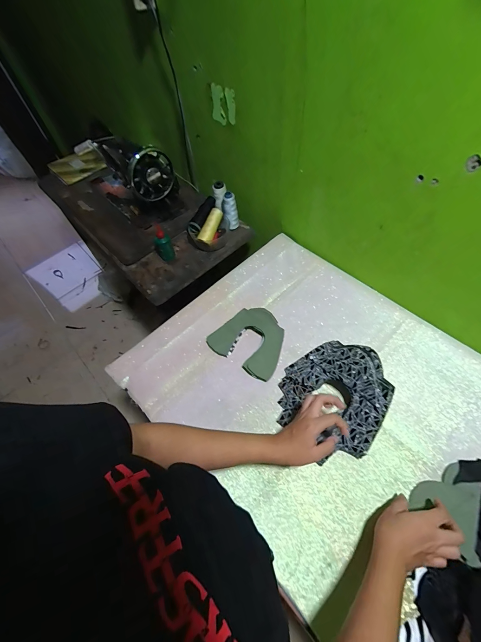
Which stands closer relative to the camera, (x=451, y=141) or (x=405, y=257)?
(x=451, y=141)

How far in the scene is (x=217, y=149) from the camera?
0.905 metres

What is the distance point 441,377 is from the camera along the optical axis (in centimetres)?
59.1

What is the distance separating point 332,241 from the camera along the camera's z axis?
29.01 inches

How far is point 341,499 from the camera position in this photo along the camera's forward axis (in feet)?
1.631

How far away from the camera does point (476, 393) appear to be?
0.566 meters

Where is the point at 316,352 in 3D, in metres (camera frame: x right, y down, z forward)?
(0.153, 0.063, 0.564)

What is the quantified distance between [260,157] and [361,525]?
88.6 cm

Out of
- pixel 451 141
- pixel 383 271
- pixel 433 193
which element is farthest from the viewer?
pixel 383 271

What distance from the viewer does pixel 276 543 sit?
47.0 centimetres

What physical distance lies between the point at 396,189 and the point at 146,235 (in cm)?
69.8

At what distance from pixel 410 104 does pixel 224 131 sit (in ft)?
1.883

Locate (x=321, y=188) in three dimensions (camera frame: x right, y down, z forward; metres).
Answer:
(0.192, -0.312, 0.663)

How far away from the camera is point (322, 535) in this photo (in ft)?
1.549

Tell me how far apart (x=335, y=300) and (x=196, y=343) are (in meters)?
0.368

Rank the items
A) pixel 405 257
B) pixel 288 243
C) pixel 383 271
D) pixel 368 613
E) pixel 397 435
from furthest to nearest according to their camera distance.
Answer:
pixel 288 243, pixel 383 271, pixel 405 257, pixel 397 435, pixel 368 613

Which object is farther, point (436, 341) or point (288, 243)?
point (288, 243)

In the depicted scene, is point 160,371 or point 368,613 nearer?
point 368,613

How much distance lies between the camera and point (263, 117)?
2.442 feet

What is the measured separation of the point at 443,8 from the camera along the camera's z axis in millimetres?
343

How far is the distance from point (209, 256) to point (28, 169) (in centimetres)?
225.6

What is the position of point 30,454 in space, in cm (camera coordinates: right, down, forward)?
(-17.8, 11.3, 23.8)

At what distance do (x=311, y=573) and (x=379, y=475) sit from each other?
193mm
